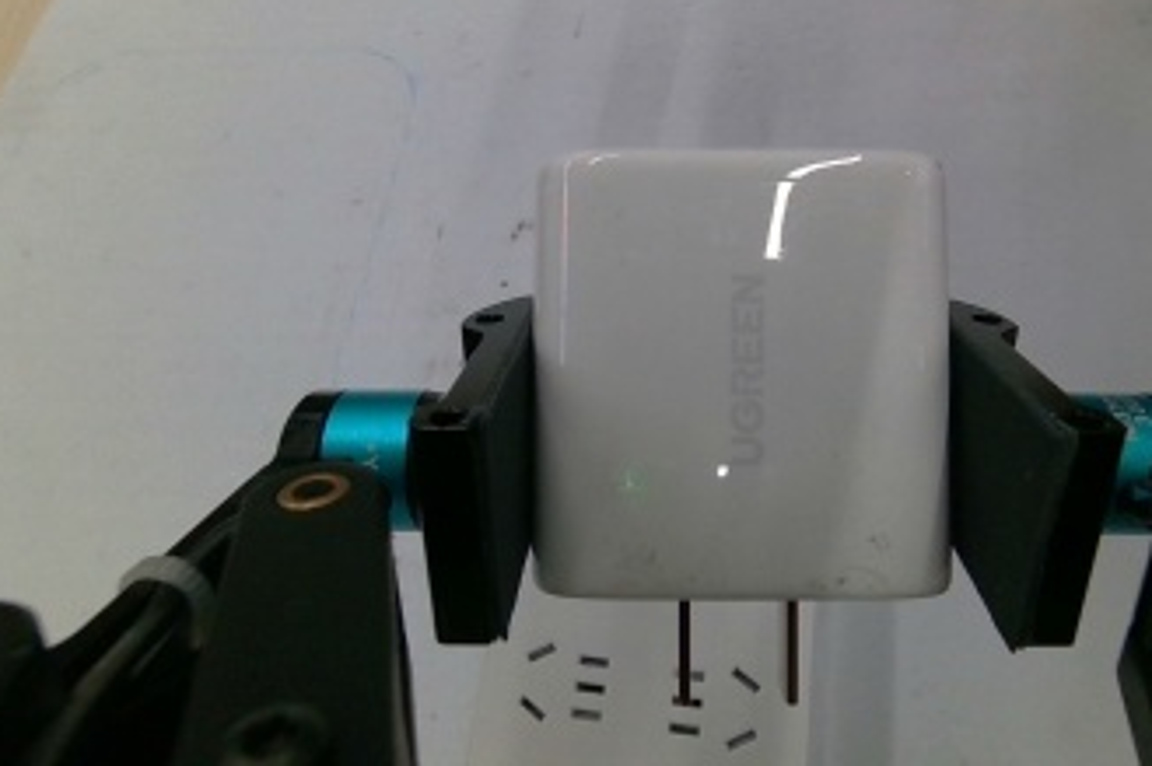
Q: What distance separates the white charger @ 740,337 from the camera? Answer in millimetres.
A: 77mm.
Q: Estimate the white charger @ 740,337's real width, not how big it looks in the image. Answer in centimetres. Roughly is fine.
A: 4cm.
